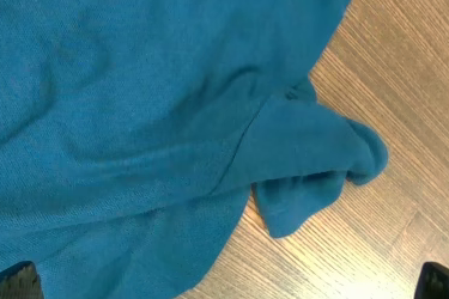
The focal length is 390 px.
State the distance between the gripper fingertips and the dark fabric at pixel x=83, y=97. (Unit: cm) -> 15.1 centimeters.
